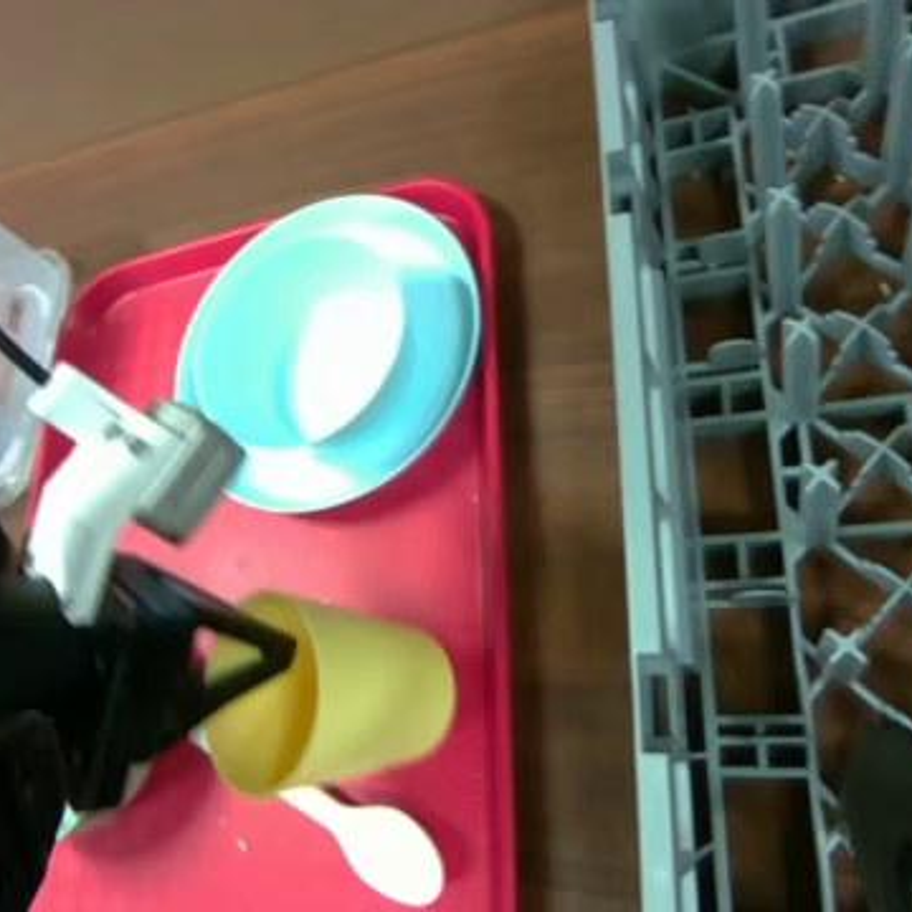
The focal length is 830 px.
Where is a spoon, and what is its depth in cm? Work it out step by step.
Location: (386, 844)
Edge pixels: (347, 857), (395, 808)
Apparent size = sqrt((395 - 347)**2 + (857 - 808)**2) = 69 px
Physical size ~ 3.0 cm
Depth = focal length * physical size / apparent size = 830 * 3.0 / 69 = 36.1 cm
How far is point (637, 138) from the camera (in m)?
0.338
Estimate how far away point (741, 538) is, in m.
0.334
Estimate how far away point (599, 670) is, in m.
0.354
